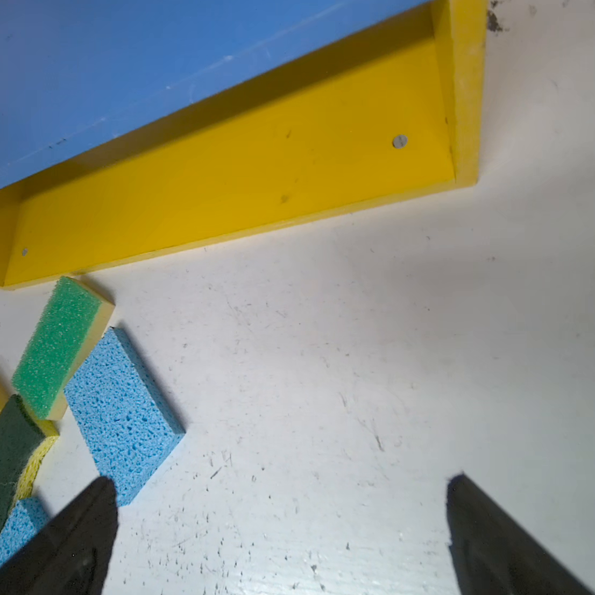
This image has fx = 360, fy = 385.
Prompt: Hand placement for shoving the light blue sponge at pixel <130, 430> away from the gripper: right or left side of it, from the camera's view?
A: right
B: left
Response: A

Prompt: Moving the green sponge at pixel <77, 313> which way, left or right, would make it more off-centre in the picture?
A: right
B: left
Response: B

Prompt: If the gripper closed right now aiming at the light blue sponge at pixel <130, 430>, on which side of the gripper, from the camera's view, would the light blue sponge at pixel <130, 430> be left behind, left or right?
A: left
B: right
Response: A

